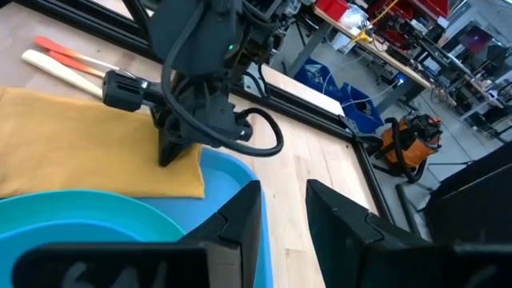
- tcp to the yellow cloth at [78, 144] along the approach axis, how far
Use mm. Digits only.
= 188
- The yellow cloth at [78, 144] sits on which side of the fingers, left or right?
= left
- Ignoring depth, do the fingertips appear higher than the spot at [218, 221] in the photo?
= yes
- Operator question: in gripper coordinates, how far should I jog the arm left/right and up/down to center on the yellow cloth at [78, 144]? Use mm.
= 223 to the left, then 50 down
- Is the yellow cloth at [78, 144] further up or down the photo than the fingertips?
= up
